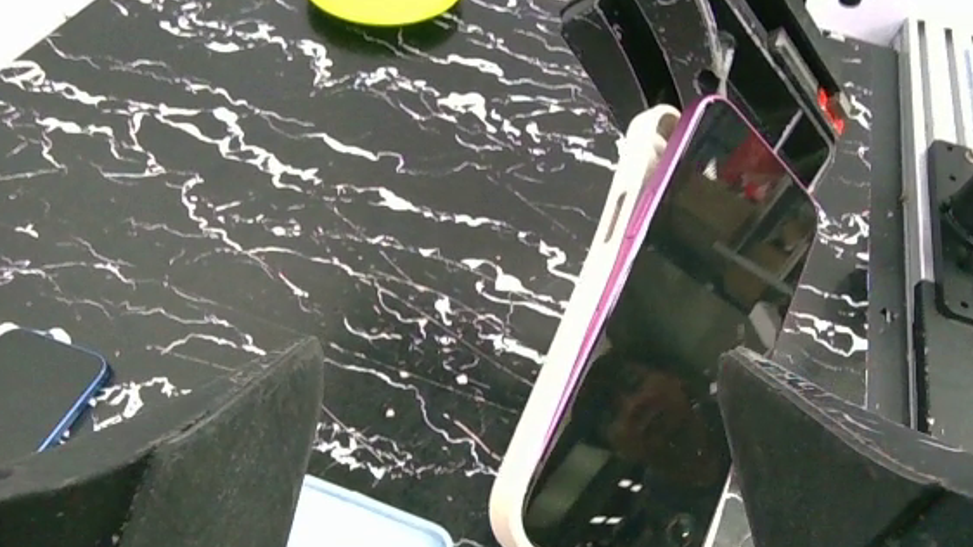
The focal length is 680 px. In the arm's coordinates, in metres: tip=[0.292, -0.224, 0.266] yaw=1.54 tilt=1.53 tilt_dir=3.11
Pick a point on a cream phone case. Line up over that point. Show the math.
Cream phone case: at (646, 134)
Spot straight below the gripper: (513, 425)
Gap right in the picture ≈ 0.039 m
Gap up in the picture ≈ 0.093 m
Picture right, in the arm's axes = (cos(yaw), sin(yaw)) = (cos(1.54), sin(1.54)) = (0.031, 1.000)
Picture up, in the arm's axes = (-sin(yaw), cos(yaw)) = (-1.000, 0.031)
Move = gap right * picture right + gap up * picture up = 0.039 * (0.031, 1.000) + 0.093 * (-1.000, 0.031) = (-0.092, 0.042) m
Goal = tip + move = (0.292, -0.224) + (-0.092, 0.042) = (0.200, -0.182) m
Length of the move = sqrt((-0.092)^2 + 0.042^2) = 0.101 m
Already lined up (within 0.02 m)? 0.101 >= 0.02, so no
